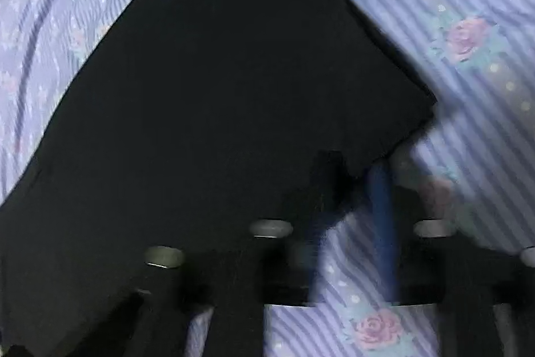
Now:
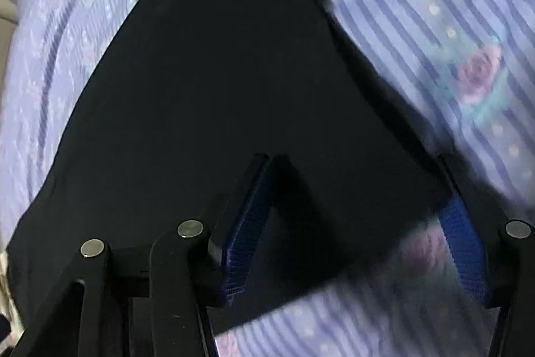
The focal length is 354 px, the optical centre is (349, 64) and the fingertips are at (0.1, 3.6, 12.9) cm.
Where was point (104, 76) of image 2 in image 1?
[102, 62]
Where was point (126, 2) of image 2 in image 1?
out of view
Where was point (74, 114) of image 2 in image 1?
[63, 102]
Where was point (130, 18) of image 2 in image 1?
[133, 3]
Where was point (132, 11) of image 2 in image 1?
out of view
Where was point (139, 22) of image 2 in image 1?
[144, 7]
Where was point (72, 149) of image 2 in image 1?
[60, 138]
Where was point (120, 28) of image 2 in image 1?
[122, 13]
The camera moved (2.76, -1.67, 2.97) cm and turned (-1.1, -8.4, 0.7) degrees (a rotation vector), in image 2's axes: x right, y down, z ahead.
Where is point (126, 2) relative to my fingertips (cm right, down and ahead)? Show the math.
Match in image 1: out of view, so can't triangulate
Depth by eye: about 22.7 cm
Right of the camera: about -16.9 cm
Down from the camera: about -4.7 cm
Offset = (right, down, depth) - fingertips = (-16.9, -4.7, 22.7) - (0.1, 3.6, 12.9) = (-17.0, -8.3, 9.8) cm
Is that point where the fingertips would close? no
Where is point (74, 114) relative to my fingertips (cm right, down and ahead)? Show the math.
Match in image 1: (63, 102)
Lens distortion: noticeable, but triangulation still works here
Corrected for the turn = (63, 102) rotated by (1.1, 8.4, -0.7) degrees = (141, 95)
Shift in x = 141 - 74 = 67 px
Pixels from centre = 141 - 349 = -208 px
Depth = (focal length * move right - pixels from centre * move ahead) / shift = (354 * 2.76 - (-208) * 2.97) / 67 = (977.04 - (-617.76)) / 67 = 1594.8 / 67 = 23.8 cm
Right of the camera: about -24.1 cm
Down from the camera: about 4.4 cm
Offset = (right, down, depth) - fingertips = (-24.1, 4.4, 23.8) - (0.1, 3.6, 12.9) = (-24.2, 0.8, 10.9) cm
Is that point where the fingertips would close? no
